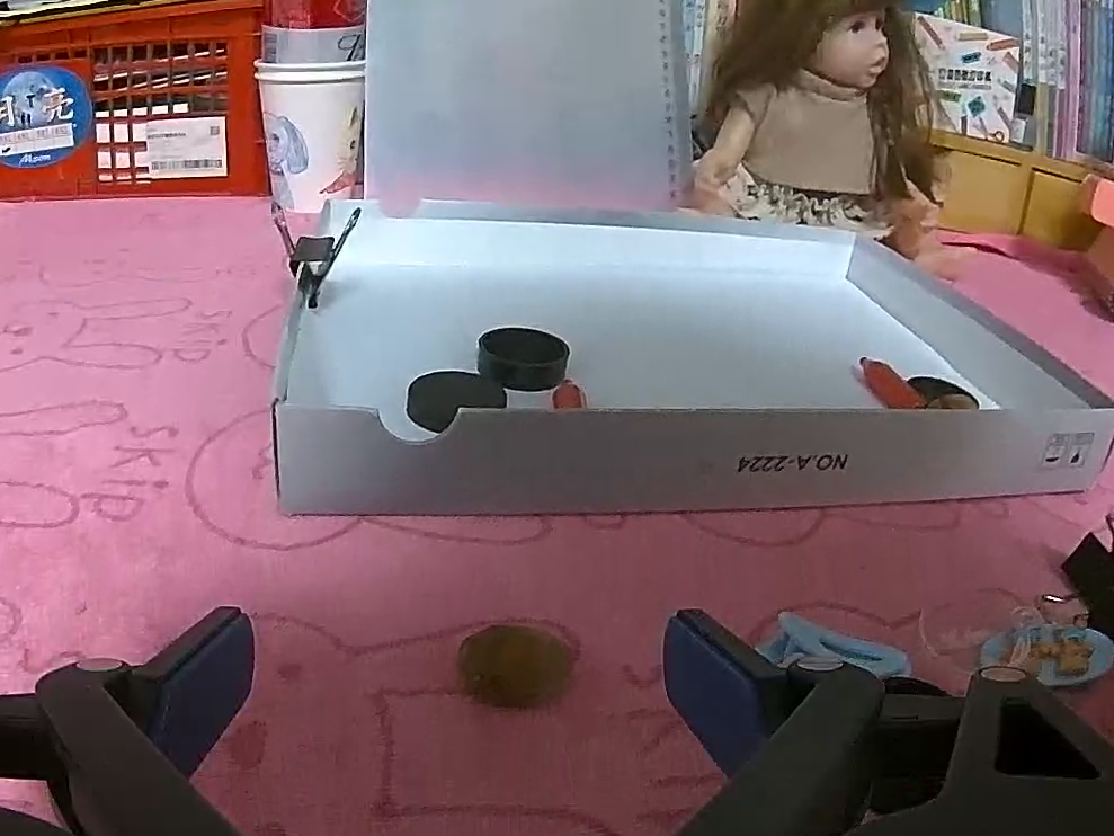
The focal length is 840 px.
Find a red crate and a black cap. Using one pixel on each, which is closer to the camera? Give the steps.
Red crate: at (165, 61), depth ≈ 53.0 cm
Black cap: at (527, 362), depth ≈ 30.1 cm
Compare the depths: 30.1 < 53.0
Closer to the camera: black cap
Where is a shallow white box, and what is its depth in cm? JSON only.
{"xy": [715, 340], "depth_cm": 35.7}
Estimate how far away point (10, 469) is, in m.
0.239
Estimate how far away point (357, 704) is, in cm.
17.1
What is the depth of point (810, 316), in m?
0.393
